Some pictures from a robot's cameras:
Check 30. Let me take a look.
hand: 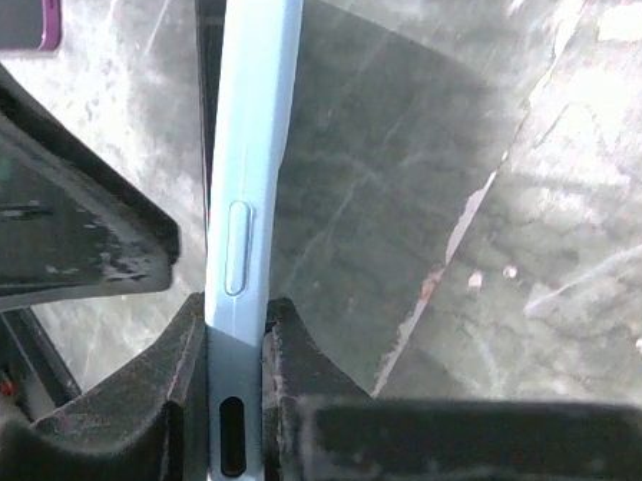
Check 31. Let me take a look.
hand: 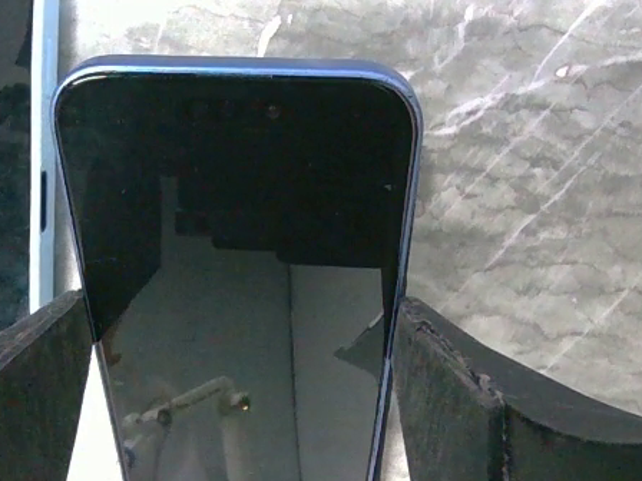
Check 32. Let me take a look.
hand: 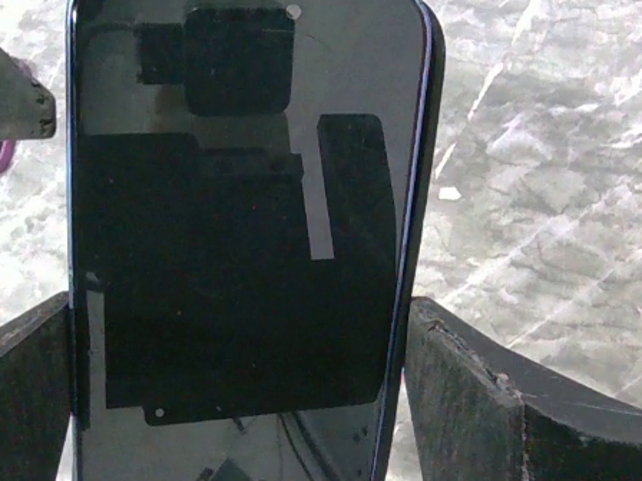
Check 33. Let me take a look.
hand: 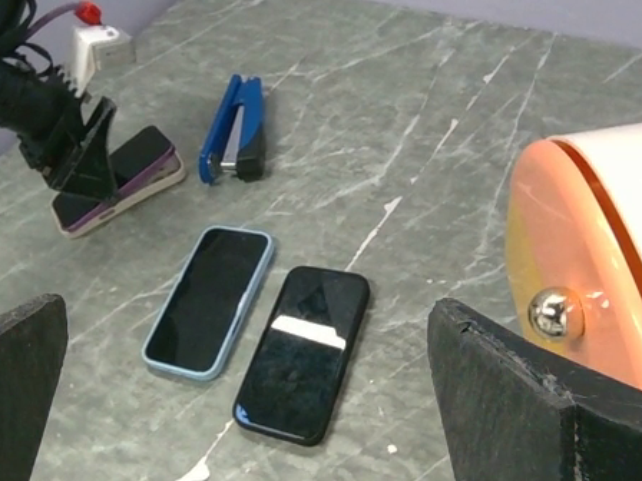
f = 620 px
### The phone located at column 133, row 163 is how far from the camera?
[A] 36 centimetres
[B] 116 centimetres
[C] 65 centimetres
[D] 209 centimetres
[C] 65 centimetres

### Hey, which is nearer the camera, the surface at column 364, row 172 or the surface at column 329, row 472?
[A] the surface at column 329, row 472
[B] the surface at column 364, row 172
[A] the surface at column 329, row 472

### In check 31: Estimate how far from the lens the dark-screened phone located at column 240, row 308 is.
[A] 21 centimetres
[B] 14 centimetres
[B] 14 centimetres

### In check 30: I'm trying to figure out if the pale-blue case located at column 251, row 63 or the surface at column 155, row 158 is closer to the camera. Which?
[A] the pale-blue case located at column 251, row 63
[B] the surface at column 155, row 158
[A] the pale-blue case located at column 251, row 63

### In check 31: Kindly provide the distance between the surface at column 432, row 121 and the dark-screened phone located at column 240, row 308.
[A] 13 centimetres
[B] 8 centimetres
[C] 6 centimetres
[B] 8 centimetres

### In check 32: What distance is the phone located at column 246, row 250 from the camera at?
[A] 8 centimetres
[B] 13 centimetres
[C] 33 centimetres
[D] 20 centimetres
[B] 13 centimetres

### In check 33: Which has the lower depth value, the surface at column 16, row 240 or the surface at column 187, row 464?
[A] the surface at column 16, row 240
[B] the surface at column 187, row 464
[B] the surface at column 187, row 464

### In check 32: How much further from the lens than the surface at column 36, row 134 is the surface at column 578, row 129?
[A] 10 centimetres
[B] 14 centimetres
[A] 10 centimetres

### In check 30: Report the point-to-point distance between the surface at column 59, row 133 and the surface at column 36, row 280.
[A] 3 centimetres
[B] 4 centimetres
[B] 4 centimetres

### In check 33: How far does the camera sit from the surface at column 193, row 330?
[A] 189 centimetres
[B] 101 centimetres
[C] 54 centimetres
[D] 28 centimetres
[C] 54 centimetres

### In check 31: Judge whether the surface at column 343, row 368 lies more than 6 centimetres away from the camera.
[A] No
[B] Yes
[B] Yes

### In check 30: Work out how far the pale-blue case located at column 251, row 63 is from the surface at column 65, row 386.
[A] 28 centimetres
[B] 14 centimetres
[A] 28 centimetres

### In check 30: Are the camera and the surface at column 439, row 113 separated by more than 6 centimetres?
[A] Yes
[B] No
[A] Yes

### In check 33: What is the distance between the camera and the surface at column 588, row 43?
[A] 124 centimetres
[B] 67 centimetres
[B] 67 centimetres

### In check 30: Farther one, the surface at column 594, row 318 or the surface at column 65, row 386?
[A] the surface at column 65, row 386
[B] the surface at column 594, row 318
[A] the surface at column 65, row 386

